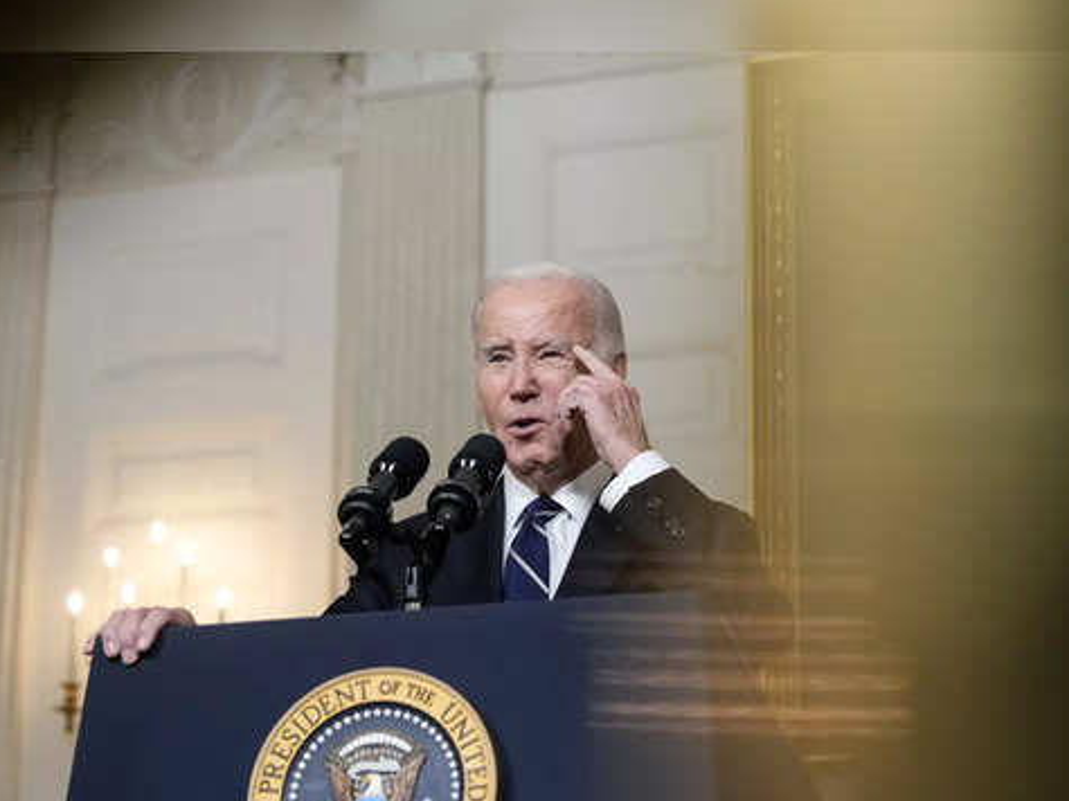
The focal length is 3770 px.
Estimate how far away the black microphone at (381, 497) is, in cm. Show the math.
Edge pixels: (423, 442), (341, 546)
True span across the view: about 16.9 cm
Apparent span = sqrt((423 - 341)^2 + (546 - 442)^2) = 132 px
Depth = focal length * true span / apparent span = 3770 * 16.9 / 132 = 482.7 cm
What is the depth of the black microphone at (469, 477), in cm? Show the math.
Edge pixels: (495, 438), (434, 533)
True span across the view: about 14.3 cm
Apparent span = sqrt((495 - 434)^2 + (533 - 438)^2) = 113 px
Depth = focal length * true span / apparent span = 3770 * 14.3 / 113 = 477.1 cm
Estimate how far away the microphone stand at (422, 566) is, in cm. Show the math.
Edge pixels: (434, 524), (403, 608)
True span across the view: about 11.2 cm
Apparent span = sqrt((434 - 403)^2 + (608 - 524)^2) = 90 px
Depth = focal length * true span / apparent span = 3770 * 11.2 / 90 = 469.2 cm
